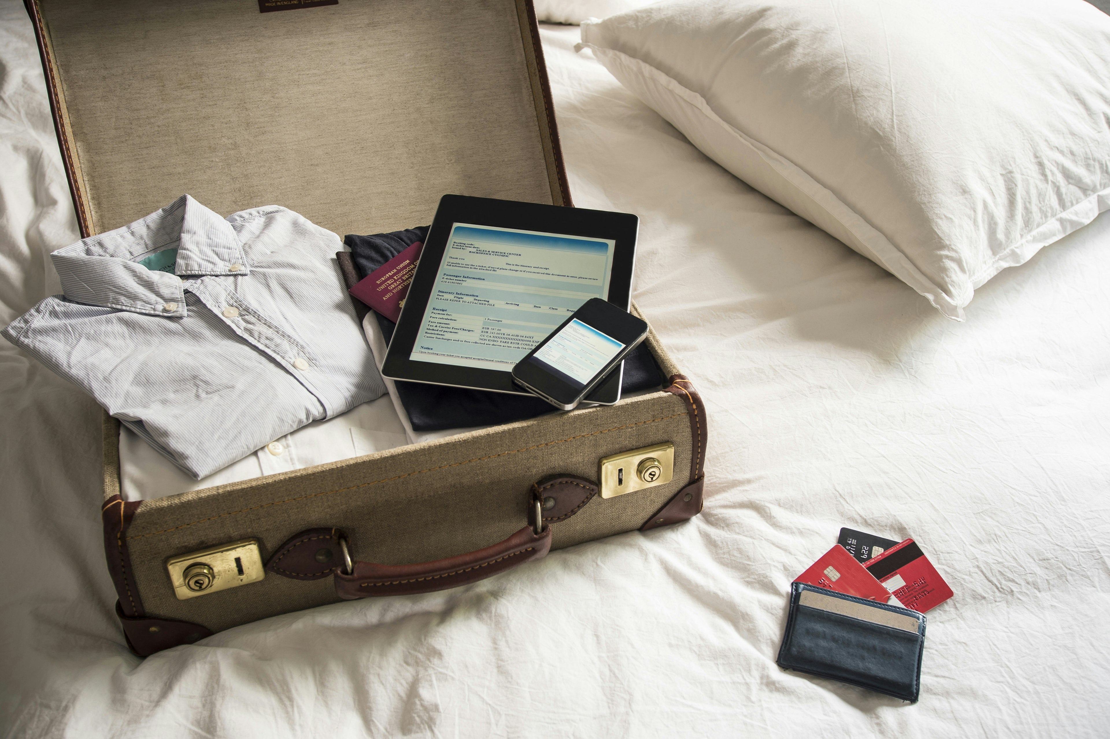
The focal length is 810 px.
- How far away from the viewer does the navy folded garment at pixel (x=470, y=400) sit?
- 66.7 cm.
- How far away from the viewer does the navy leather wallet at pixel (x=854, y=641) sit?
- 59.0 cm.
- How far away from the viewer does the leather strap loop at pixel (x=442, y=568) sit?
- 58.3 cm.
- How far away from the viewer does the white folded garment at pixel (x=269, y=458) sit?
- 62.7 cm.
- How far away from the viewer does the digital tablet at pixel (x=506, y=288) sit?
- 72.6 cm.
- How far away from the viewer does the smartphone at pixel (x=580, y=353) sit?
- 64.6 cm.
